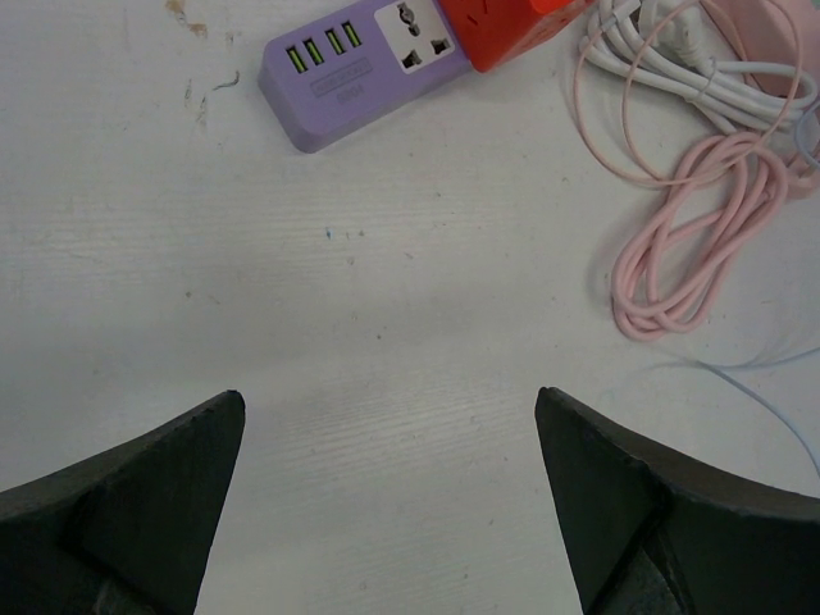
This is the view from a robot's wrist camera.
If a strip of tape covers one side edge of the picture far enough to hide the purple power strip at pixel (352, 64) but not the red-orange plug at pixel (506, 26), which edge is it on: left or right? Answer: left
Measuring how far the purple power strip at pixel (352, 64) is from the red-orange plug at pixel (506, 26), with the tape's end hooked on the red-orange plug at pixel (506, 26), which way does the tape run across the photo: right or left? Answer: left
